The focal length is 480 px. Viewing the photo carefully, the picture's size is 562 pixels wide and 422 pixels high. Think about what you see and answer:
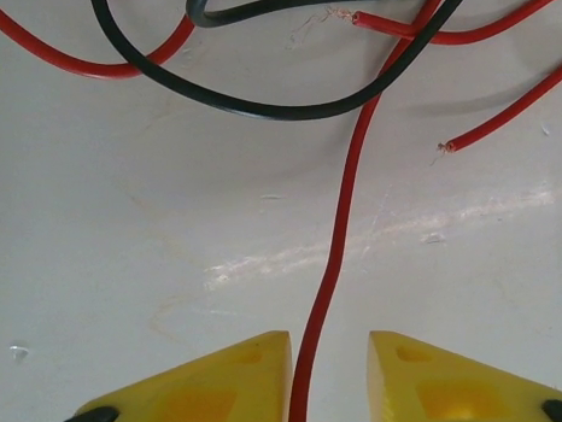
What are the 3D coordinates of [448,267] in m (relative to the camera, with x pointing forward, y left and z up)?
(0.143, -0.051, -0.017)

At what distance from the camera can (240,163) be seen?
5.06 inches

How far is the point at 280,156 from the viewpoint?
0.420 ft

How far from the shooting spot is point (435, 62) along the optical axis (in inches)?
4.70

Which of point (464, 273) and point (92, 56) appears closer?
point (92, 56)

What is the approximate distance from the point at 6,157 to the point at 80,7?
0.142 ft

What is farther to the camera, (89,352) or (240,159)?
(89,352)

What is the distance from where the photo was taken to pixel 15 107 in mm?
122

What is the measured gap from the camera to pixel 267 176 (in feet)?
0.427

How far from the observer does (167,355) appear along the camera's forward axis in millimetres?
151

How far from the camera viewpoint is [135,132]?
12.5 centimetres

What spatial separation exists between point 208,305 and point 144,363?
0.028 meters

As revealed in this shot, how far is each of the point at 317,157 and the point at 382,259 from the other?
3.8cm

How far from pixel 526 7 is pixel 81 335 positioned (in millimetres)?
154

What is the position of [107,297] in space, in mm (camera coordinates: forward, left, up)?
(143, 50, -25)

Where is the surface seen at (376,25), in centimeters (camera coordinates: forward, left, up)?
(11.3, -2.4, 4.6)

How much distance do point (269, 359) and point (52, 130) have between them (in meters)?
0.084

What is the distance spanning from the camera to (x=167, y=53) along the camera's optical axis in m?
0.116

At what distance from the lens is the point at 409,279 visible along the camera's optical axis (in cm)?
14.4

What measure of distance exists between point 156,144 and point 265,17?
4.3cm

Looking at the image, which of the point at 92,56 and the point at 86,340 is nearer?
the point at 92,56
